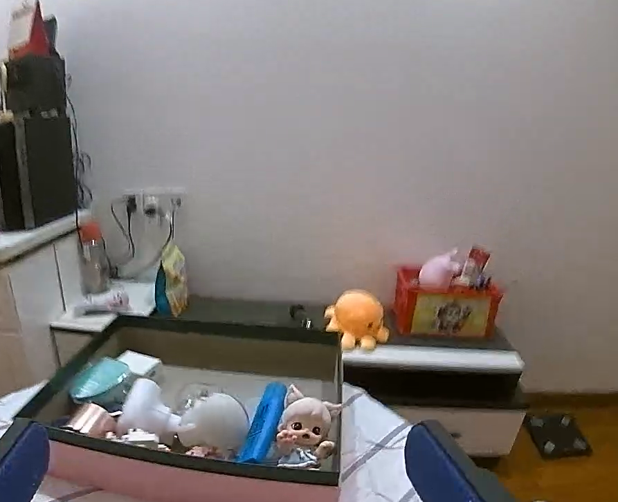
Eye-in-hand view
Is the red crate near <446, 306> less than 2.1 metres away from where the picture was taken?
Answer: yes
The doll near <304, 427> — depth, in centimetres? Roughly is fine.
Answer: around 31 centimetres
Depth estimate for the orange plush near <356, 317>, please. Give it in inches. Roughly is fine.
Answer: around 47 inches
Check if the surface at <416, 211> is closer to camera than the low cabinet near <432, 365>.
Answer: no
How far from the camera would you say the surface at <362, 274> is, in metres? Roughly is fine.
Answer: around 1.47 metres
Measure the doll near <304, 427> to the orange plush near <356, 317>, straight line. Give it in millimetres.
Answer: around 899 millimetres
